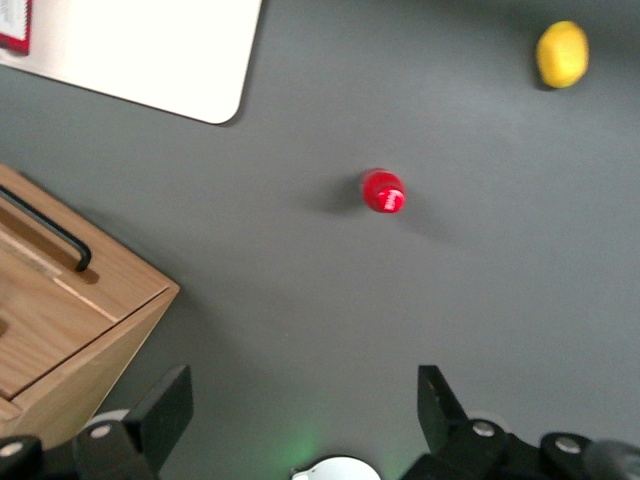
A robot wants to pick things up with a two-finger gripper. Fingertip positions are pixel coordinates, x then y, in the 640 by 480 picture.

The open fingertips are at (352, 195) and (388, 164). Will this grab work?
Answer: No

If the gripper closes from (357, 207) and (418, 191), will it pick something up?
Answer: Yes

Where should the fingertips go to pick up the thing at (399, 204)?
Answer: [[367, 209], [400, 176]]

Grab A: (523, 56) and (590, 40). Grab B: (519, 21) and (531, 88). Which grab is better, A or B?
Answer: A

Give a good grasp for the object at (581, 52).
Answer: [[549, 23], [557, 91]]

